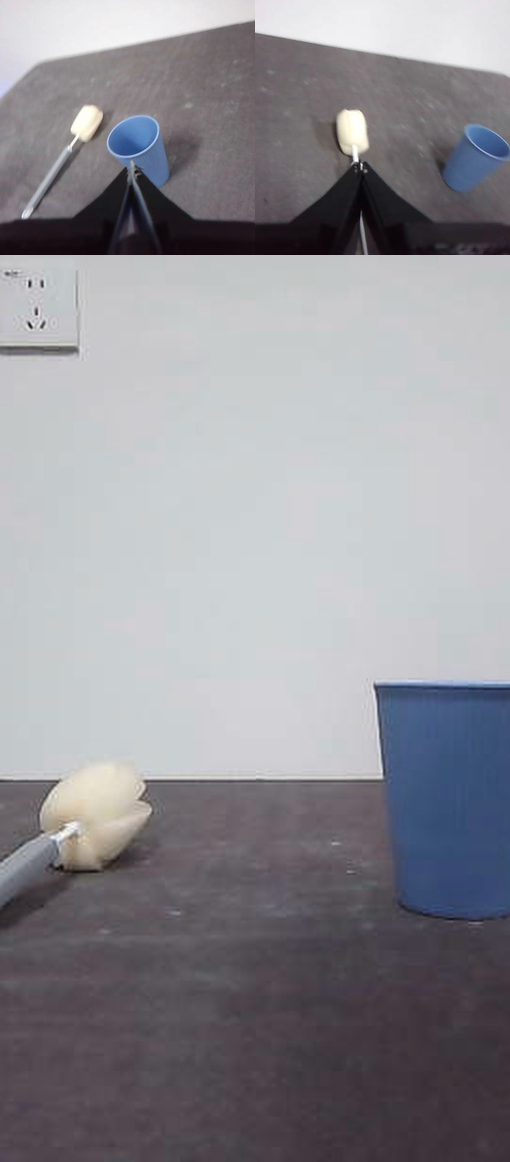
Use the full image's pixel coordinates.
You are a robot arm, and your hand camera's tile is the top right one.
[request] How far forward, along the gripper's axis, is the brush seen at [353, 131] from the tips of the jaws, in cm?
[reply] 30.6
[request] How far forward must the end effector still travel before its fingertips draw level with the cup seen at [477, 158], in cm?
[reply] 25.6
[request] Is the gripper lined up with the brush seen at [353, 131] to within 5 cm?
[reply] No.
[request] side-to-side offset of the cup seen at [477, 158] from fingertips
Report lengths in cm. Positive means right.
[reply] 18.0
